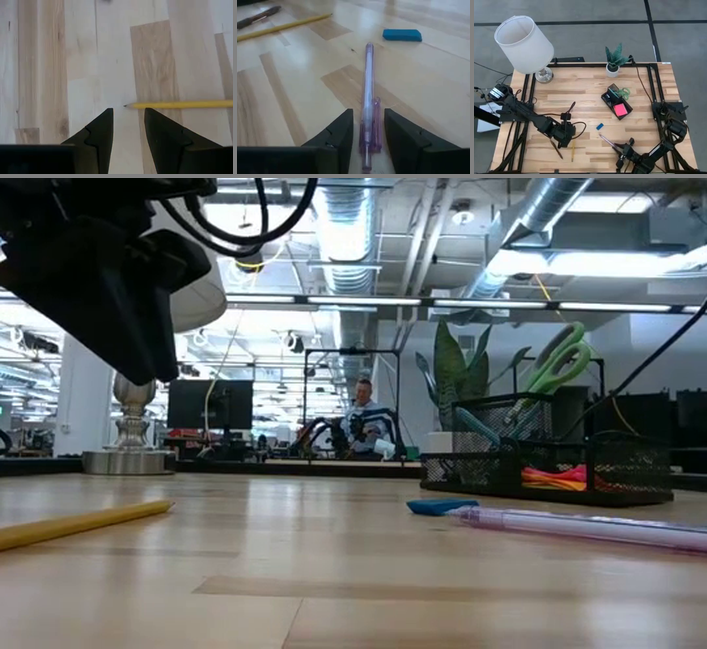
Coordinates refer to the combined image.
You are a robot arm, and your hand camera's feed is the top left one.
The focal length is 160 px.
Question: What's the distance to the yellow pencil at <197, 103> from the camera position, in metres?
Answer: Its depth is about 0.163 metres.

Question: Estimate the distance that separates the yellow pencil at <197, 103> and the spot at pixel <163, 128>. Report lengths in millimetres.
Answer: Best guess: 109 millimetres.

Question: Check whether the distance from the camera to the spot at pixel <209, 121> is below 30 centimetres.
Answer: yes

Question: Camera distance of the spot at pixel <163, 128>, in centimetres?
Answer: About 7.4 centimetres.

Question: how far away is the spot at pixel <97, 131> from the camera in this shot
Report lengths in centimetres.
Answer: Around 7.0 centimetres.

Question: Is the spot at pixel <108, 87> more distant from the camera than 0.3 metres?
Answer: no

